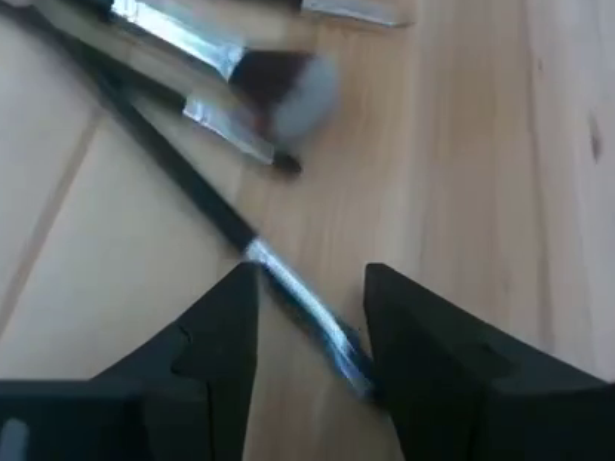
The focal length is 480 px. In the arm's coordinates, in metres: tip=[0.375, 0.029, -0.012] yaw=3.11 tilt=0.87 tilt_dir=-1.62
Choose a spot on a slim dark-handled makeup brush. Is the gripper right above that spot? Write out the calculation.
Slim dark-handled makeup brush: at (341, 347)
Where the gripper would land: (311, 280)
Gap right in the picture ≈ 0.006 m
Gap up in the picture ≈ -0.016 m
Picture right, in the arm's axes = (cos(yaw), sin(yaw)) = (cos(3.11), sin(3.11)) = (-1.000, 0.032)
Picture up, in the arm's axes = (-sin(yaw), cos(yaw)) = (-0.032, -1.000)
Move = gap right · picture right + gap up · picture up = 0.006 · (-1.000, 0.032) + (-0.016) · (-0.032, -1.000) = (-0.005, 0.016) m
New position = tip + move = (0.375, 0.029) + (-0.005, 0.016) = (0.370, 0.045) m
Distance to move = √((-0.005)² + 0.016²) = 0.017 m
Lined up (within 0.02 m)? 0.017 < 0.02, so yes
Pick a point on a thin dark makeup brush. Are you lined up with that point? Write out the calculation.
Thin dark makeup brush: at (190, 105)
Where the gripper would land: (311, 280)
Gap right in the picture ≈ -0.033 m
Gap up in the picture ≈ 0.052 m
Picture right, in the arm's axes = (cos(yaw), sin(yaw)) = (cos(3.11), sin(3.11)) = (-1.000, 0.032)
Picture up, in the arm's axes = (-sin(yaw), cos(yaw)) = (-0.032, -1.000)
Move = gap right · picture right + gap up · picture up = -0.033 · (-1.000, 0.032) + 0.052 · (-0.032, -1.000) = (0.031, -0.053) m
New position = tip + move = (0.375, 0.029) + (0.031, -0.053) = (0.406, -0.024) m
Distance to move = √(0.031² + (-0.053)²) = 0.061 m
Lined up (within 0.02 m)? 0.061 ≥ 0.02, so no
